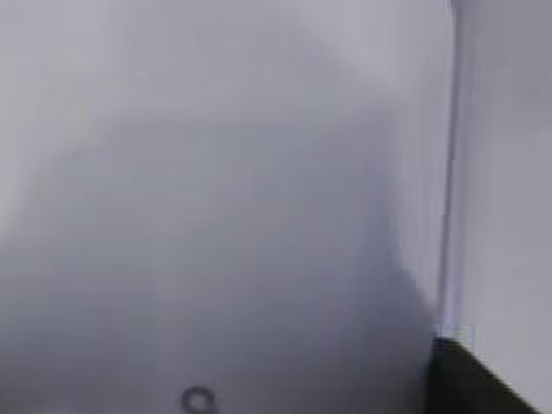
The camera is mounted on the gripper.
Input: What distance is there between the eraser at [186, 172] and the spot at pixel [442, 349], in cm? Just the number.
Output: 4.2
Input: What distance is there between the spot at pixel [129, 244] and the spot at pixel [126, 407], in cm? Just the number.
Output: 2.1
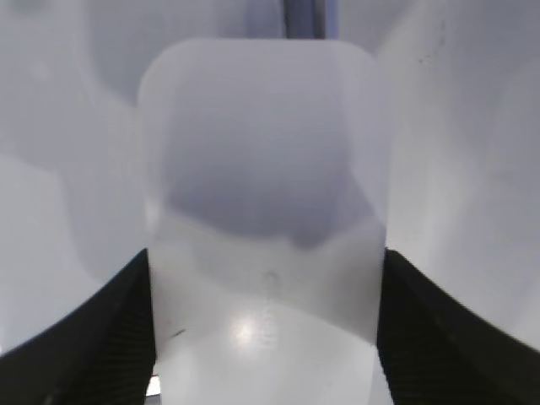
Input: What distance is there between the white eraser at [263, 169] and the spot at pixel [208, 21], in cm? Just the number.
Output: 7.6
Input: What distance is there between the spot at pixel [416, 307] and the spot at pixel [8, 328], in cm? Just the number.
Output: 17.6
